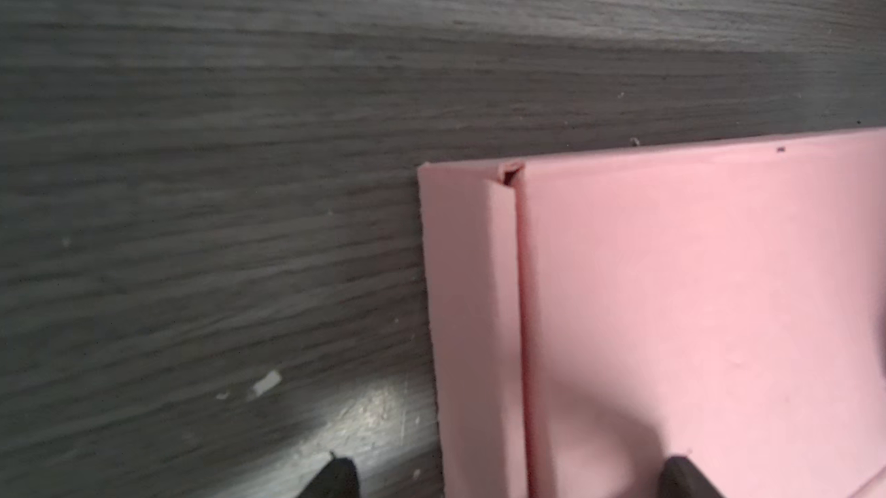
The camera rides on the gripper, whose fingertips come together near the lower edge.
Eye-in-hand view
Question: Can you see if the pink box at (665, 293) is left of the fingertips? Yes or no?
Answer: no

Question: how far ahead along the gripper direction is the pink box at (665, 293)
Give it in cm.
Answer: 1.7 centimetres more.

